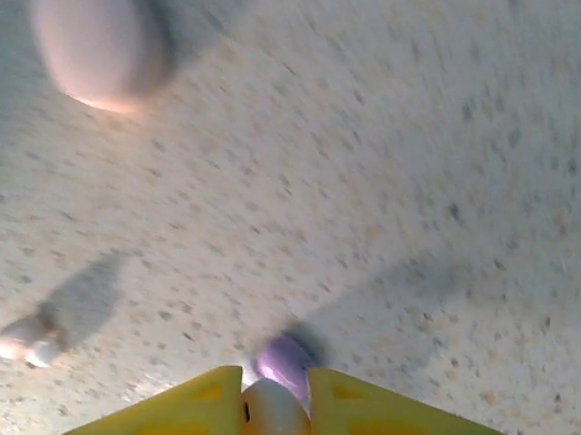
At what distance from the camera does the lilac earbud at (x=287, y=358) appear (centimeters)?
Answer: 15.7 cm
Give me the depth of the small white earbud at (x=276, y=429). (Unit: centimeters)
Answer: 8.6 cm
Compare the pale pink earbud at (x=26, y=340) with point (x=380, y=312): which one is closer to the camera?
Answer: point (x=380, y=312)
please estimate depth for point (x=345, y=110)
(Unit: centimeters)
Answer: 16.4 cm
I'm wondering how far the small white earbud at (x=276, y=429) is from the pale pink earbud at (x=26, y=340). (Unit: centimeters)
Answer: 14.6 cm
Depth check: is point (x=172, y=415) in front of point (x=519, y=205) from the camera's point of view?
Answer: yes
From where this photo was taken, how far away is point (x=518, y=229) (centimeters)?
Answer: 14.8 cm
Guess how far point (x=326, y=0) is from the lens. (Unit: centimeters)
Answer: 16.7 cm
